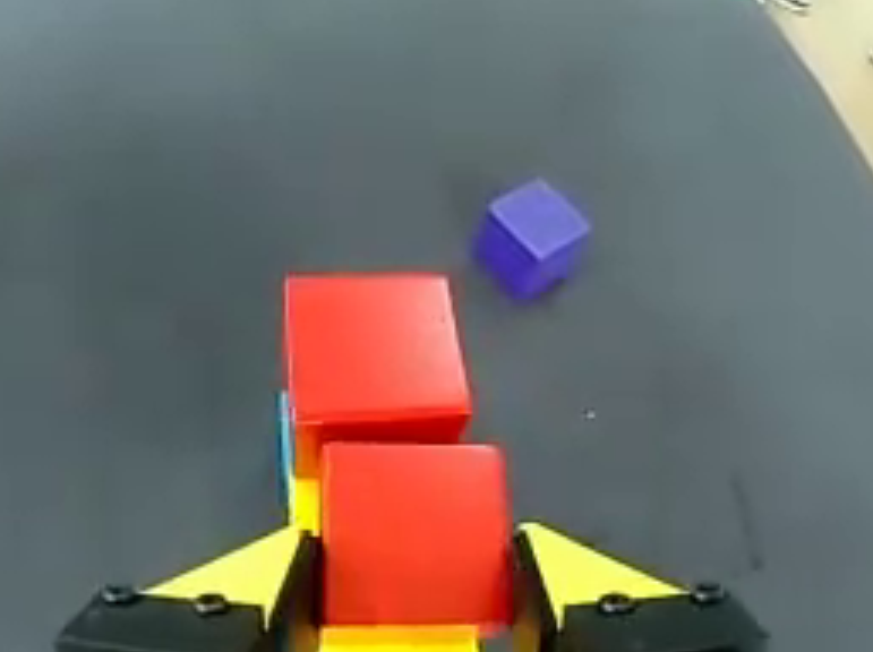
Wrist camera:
In a y-up frame laid over the photo, is the y component of the offset vector from the red cube located at (412, 517) toward the purple cube located at (535, 232) negative or positive? Answer: Positive.
With pixel rows counted downward from the top edge, which has the smaller row number, the purple cube located at (535, 232) or the red cube located at (412, 517)? Answer: The purple cube.
